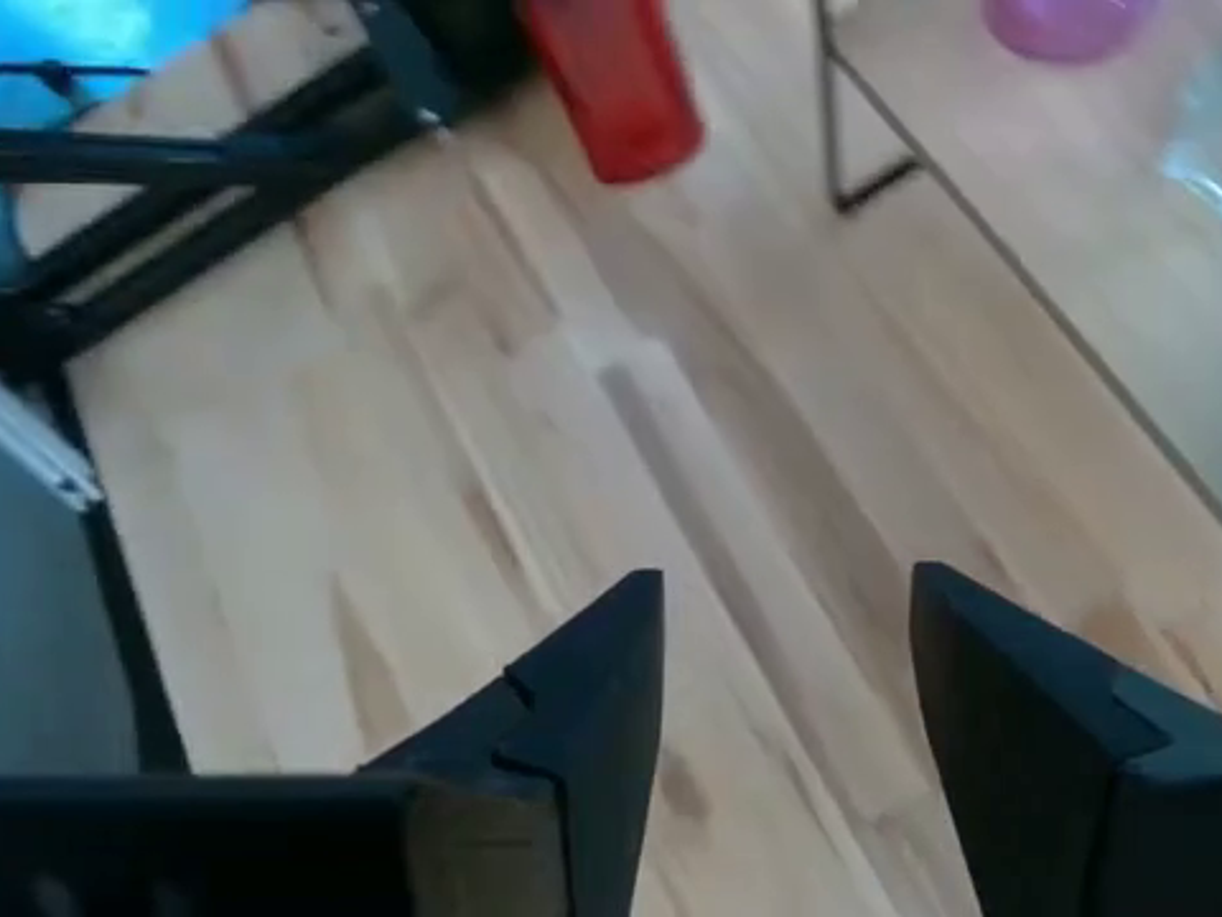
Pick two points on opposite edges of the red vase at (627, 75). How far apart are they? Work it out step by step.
Physical size: about 5.5 cm
Edge pixels: (560, 98), (678, 58)
Size in the image = sqrt((678 - 560)^2 + (98 - 58)^2) = 125 px
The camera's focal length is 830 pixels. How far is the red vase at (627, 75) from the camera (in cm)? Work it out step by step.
Depth = focal length * physical size / size in the image = 830 * 5.5 / 125 = 36.5 cm
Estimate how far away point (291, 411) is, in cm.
52.0
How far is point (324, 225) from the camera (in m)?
0.551
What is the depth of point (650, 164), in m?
0.381
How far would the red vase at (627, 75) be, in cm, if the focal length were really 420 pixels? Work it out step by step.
Depth = focal length * physical size / size in the image = 420 * 5.5 / 125 = 18.5 cm
